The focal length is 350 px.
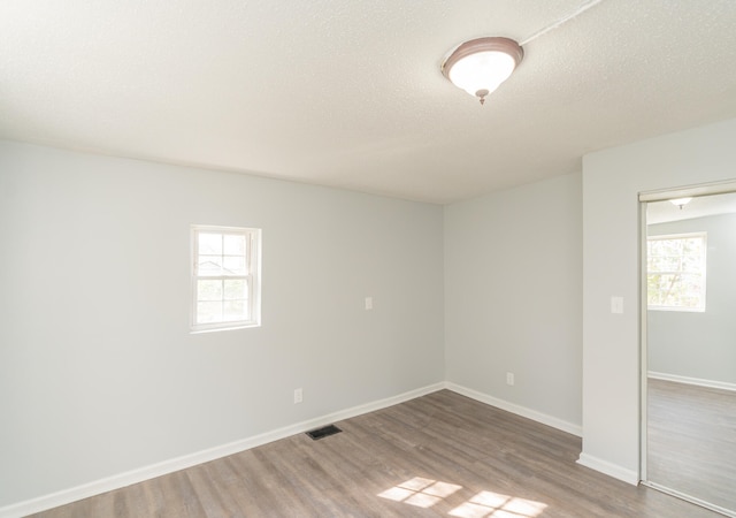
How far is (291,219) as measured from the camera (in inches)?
140

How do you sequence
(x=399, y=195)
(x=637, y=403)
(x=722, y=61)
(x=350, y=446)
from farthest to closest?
(x=399, y=195) → (x=350, y=446) → (x=637, y=403) → (x=722, y=61)

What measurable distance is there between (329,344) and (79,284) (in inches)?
86.3

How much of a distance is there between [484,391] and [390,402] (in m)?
1.15

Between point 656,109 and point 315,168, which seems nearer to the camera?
point 656,109

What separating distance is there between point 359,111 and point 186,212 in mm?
1837

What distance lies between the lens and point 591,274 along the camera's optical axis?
2.82 meters

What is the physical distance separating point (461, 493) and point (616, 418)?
1.30m

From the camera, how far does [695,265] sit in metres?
2.58

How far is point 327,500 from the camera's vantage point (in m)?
2.45

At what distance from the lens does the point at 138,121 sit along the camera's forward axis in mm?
2123

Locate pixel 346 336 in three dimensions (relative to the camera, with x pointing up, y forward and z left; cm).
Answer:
(-86, 390, 24)

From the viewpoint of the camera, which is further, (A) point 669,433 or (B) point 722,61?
(A) point 669,433

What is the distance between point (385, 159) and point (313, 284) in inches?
59.8

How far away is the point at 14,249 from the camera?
238 cm

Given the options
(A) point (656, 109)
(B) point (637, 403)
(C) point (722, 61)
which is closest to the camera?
(C) point (722, 61)

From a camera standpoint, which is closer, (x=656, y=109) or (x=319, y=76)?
(x=319, y=76)

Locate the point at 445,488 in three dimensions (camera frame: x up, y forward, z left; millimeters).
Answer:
(-1671, 2566, -566)

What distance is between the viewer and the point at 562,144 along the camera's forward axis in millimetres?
2607

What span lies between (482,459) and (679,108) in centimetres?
283

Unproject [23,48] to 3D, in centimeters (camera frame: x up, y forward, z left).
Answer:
(85, 143, 140)

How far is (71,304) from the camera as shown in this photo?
254cm

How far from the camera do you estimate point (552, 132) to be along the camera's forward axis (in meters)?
2.37
